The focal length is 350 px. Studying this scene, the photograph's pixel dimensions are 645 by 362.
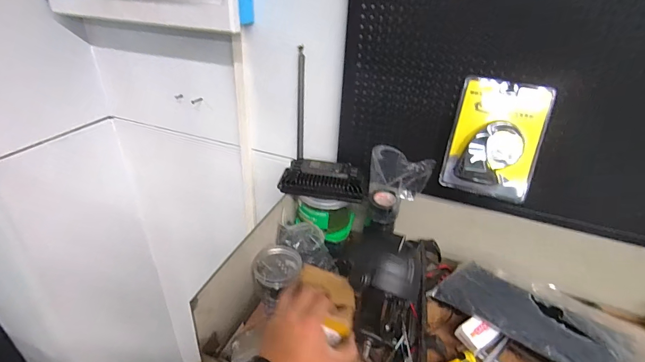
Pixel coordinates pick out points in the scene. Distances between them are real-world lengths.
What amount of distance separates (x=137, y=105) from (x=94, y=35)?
0.676 ft

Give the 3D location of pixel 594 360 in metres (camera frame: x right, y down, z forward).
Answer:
(0.371, 0.246, 0.476)

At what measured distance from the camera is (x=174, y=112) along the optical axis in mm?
1046

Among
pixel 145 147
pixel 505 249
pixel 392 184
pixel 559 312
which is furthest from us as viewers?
pixel 145 147

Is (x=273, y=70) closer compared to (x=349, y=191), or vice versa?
(x=349, y=191)

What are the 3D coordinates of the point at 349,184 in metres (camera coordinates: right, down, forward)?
(0.051, 0.007, 0.659)

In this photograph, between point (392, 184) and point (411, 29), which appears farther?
point (392, 184)

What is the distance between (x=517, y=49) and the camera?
0.54 meters

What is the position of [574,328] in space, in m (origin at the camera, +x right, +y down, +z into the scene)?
(0.375, 0.219, 0.518)

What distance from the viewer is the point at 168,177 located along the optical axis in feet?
3.74

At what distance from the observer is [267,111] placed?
2.637 feet

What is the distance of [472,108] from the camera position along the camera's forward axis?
0.57 meters

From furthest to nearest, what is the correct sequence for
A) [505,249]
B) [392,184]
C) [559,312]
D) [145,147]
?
[145,147] → [505,249] → [392,184] → [559,312]

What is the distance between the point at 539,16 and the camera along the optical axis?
1.659 ft

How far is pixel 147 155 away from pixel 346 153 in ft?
2.27

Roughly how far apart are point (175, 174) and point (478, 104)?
940mm

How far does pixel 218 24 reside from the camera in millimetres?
625

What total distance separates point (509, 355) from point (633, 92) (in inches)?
22.34

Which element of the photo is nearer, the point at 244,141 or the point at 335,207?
the point at 335,207

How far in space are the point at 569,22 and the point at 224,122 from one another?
88.8 centimetres

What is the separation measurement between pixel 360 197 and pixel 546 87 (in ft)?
1.14

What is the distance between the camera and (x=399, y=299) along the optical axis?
0.55 metres

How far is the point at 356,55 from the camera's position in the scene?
2.065 ft
